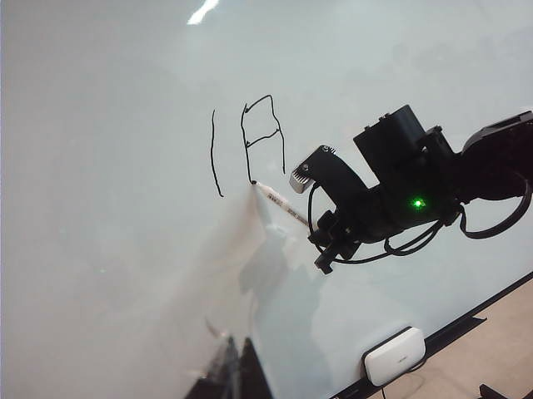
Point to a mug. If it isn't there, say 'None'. None
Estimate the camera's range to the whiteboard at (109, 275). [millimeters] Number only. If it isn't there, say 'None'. 487
